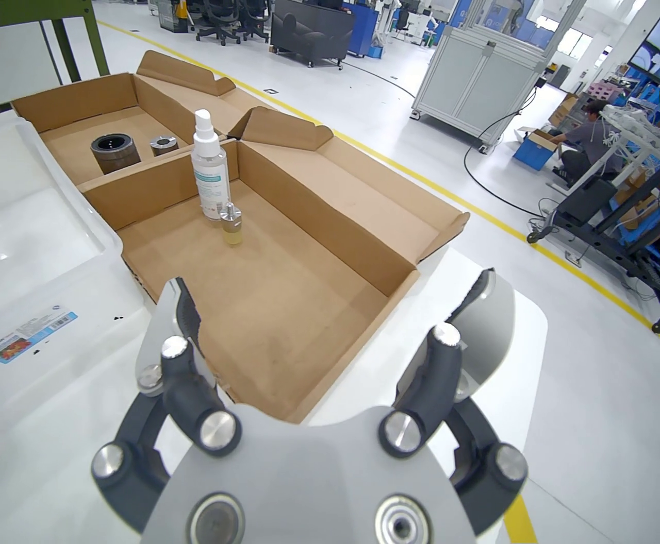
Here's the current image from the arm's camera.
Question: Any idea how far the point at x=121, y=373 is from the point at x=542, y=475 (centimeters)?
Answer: That's roughly 131.9 cm.

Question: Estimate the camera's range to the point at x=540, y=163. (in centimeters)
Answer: 250.4 cm from the camera.

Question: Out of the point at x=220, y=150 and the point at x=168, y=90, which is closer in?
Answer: The point at x=220, y=150 is the nearer one.

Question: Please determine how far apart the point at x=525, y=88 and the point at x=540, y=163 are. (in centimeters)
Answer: Best guess: 88.6 cm.

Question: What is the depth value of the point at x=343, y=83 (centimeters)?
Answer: It's roughly 307.6 cm from the lens.

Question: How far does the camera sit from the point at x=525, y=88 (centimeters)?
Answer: 201.3 cm, roughly.

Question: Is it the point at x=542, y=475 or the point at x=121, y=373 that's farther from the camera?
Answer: The point at x=542, y=475 is further away.

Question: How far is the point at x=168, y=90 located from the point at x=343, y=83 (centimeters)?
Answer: 331.7 cm

